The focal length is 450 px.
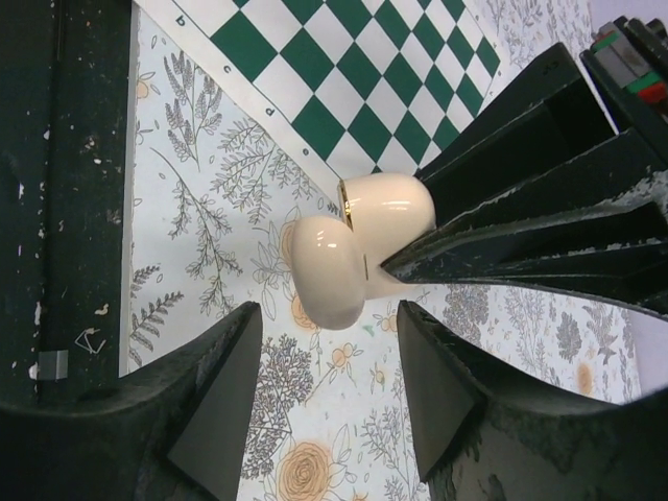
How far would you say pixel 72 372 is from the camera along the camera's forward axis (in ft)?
0.732

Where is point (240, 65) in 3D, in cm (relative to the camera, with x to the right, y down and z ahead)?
(-6.2, -12.2, 29.7)

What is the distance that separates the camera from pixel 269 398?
276 millimetres

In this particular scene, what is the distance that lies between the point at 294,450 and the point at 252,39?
272 millimetres

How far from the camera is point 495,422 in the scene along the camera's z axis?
2.46 inches

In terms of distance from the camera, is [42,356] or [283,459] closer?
[42,356]

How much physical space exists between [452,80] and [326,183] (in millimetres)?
213

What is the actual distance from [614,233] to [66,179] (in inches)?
9.58

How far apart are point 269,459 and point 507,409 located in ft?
0.792

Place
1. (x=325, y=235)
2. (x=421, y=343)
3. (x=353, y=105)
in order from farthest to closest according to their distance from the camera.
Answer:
(x=353, y=105) > (x=325, y=235) > (x=421, y=343)

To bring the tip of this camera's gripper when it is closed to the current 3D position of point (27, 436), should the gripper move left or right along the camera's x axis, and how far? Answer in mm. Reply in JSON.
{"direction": "left", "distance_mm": 26}

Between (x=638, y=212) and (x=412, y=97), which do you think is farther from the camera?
(x=412, y=97)

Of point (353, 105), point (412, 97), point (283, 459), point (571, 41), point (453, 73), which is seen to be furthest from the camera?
point (571, 41)

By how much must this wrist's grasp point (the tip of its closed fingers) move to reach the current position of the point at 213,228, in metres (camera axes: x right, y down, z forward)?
(-0.070, -0.033, 0.121)

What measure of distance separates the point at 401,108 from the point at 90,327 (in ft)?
0.974

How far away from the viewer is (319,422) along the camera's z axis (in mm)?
297

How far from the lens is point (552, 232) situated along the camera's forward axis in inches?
5.35

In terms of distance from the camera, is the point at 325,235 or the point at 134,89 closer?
the point at 325,235

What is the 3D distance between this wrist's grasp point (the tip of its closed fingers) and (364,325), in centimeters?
18.9

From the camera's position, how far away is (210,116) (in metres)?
0.279

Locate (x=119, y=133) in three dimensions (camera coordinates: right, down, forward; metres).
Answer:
(-0.117, -0.064, 0.245)

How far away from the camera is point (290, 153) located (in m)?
0.312

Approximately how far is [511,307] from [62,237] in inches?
15.90

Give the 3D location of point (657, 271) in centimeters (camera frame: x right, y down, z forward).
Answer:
(10.6, 0.7, 14.8)

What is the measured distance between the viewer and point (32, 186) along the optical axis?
212 mm

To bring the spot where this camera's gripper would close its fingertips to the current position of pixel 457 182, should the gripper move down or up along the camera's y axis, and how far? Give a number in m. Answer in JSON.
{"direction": "up", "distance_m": 0.044}

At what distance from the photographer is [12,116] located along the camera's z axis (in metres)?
0.211
